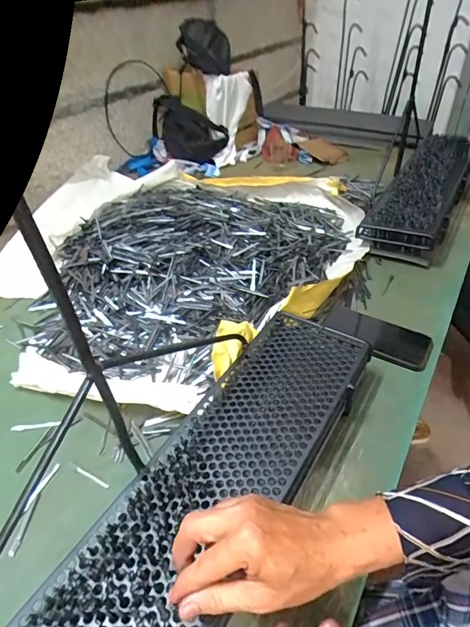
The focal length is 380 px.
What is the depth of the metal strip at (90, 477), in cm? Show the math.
Opposite edges: (70, 464), (109, 488)
Real span ~ 5.7 cm
Span in pixels = sqrt((109 - 70)**2 + (488 - 464)**2) = 46 px
Depth = focal length * real span / span in pixels = 380 * 5.7 / 46 = 47.1 cm
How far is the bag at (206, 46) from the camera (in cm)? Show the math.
Opposite edges: (203, 18), (203, 73)
Real span ~ 16.6 cm
Span in pixels = 73 - 18 = 55 px
Depth = focal length * real span / span in pixels = 380 * 16.6 / 55 = 114.7 cm
